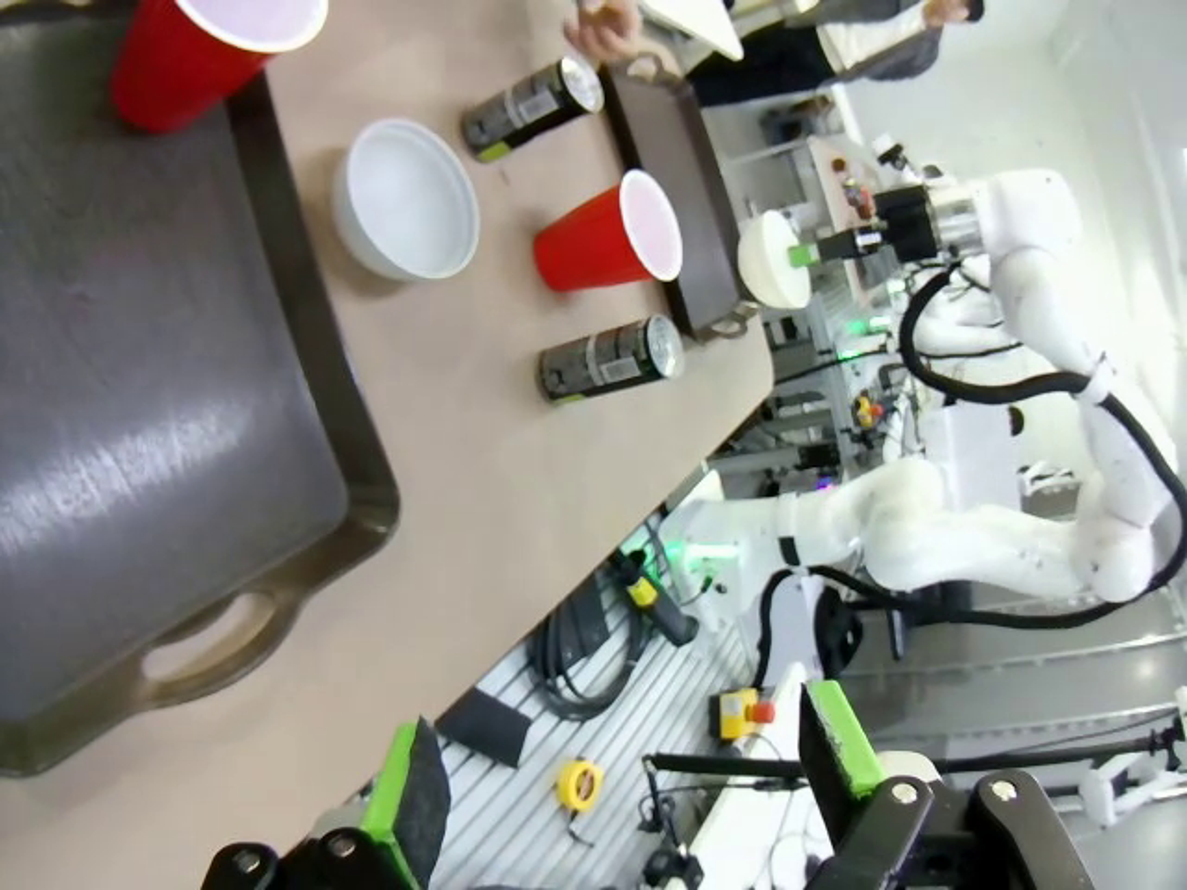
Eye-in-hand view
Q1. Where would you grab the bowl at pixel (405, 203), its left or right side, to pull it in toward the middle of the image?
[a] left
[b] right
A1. b

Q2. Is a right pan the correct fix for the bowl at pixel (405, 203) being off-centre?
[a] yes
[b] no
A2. b

